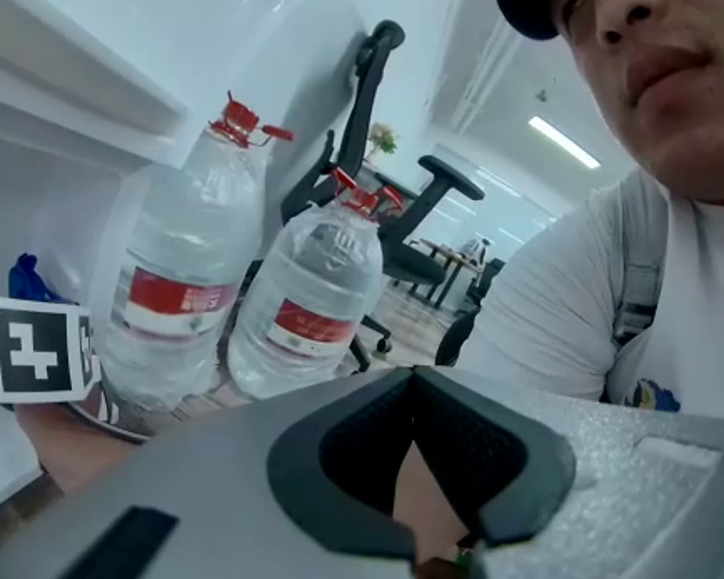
Let me check the distance from the surface at (236, 269) to the surface at (257, 316).
A: 13.9 centimeters B: 25.9 centimeters

A: 13.9 centimeters

Of the surface at (284, 262) and the surface at (399, 92), which has the smaller depth?
A: the surface at (399, 92) B: the surface at (284, 262)

B: the surface at (284, 262)

closer one? the surface at (532, 164) / the surface at (274, 267)
A: the surface at (532, 164) B: the surface at (274, 267)

B: the surface at (274, 267)

Estimate how far from the lens the surface at (236, 269) is.
A: 22.6 centimeters B: 42.1 centimeters

B: 42.1 centimeters

How far from the camera would you say the surface at (357, 54) is?
A: 38.5 centimeters B: 70.8 centimeters C: 21.0 centimeters

B: 70.8 centimeters

Camera-to-surface at (257, 316) range?
A: 78.6 centimeters B: 53.1 centimeters

B: 53.1 centimeters

Based on this photo, what's the distance between the surface at (284, 262) and the surface at (357, 54)?
A: 85.7 centimeters B: 43.3 centimeters C: 336.5 centimeters D: 169.8 centimeters

A: 85.7 centimeters

